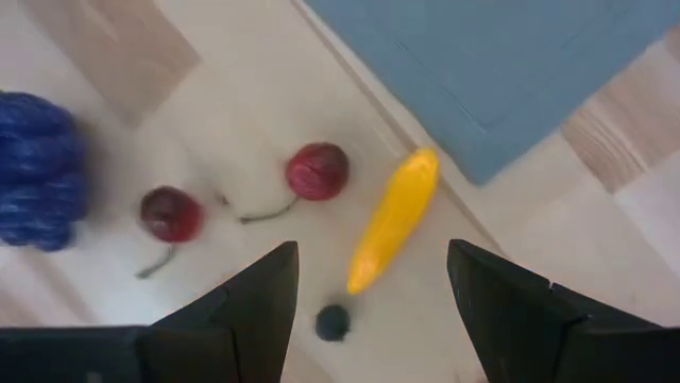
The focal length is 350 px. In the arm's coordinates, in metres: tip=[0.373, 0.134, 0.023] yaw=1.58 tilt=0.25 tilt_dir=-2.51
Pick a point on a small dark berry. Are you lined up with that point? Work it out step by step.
Small dark berry: pixel (333, 321)
Going straight down, the gripper lands at: (376, 233)
Error right in the picture ≈ -0.017 m
Error up in the picture ≈ -0.039 m
Picture right, in the arm's axes = (cos(yaw), sin(yaw)) = (cos(1.58), sin(1.58)) = (-0.009, 1.000)
Picture up, in the arm's axes = (-sin(yaw), cos(yaw)) = (-1.000, -0.009)
Move = error right × picture right + error up × picture up = -0.017 × (-0.009, 1.000) + (-0.039) × (-1.000, -0.009) = (0.039, -0.017) m
Target = tip + move = (0.373, 0.134) + (0.039, -0.017) = (0.412, 0.117) m
Distance to move = √(0.039² + (-0.017)²) = 0.043 m
Lined up (within 0.02 m)? 0.043 ≥ 0.02, so no
